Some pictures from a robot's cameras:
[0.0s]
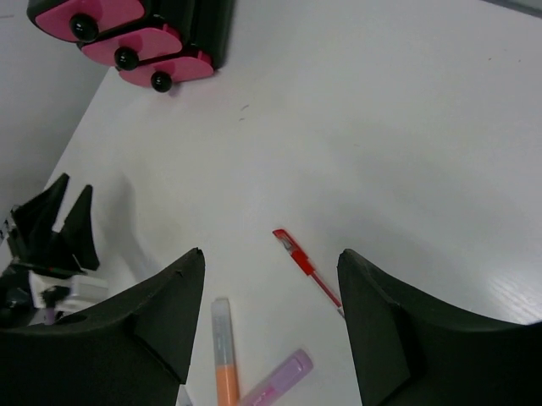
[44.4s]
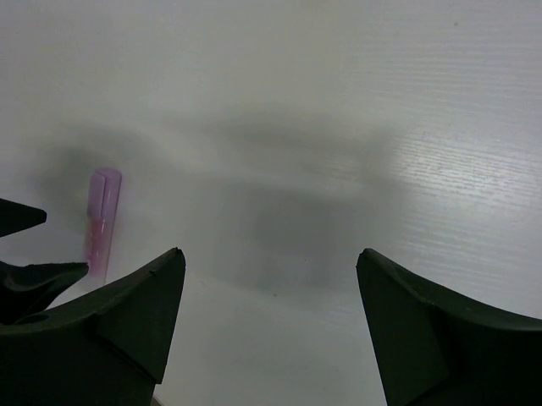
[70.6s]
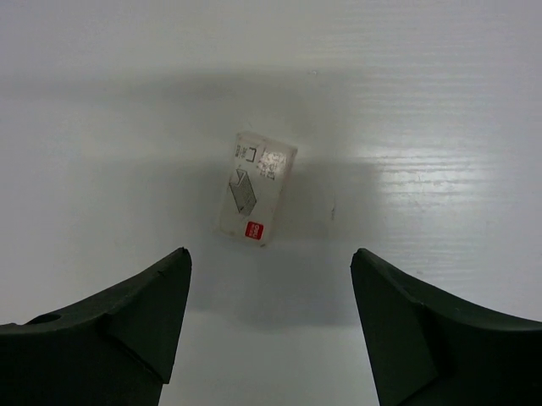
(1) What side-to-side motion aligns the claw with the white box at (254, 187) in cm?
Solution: Left by 0.8 centimetres.
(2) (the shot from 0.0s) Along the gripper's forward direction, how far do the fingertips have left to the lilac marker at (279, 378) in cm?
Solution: 0.9 centimetres.
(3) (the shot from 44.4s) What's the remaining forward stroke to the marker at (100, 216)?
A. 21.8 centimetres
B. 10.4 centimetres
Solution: B. 10.4 centimetres
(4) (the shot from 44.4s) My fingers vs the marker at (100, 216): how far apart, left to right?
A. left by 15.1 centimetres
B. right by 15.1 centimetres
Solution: A. left by 15.1 centimetres
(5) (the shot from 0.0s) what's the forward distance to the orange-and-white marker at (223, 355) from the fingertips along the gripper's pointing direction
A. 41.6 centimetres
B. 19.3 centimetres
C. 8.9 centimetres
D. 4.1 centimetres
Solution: D. 4.1 centimetres
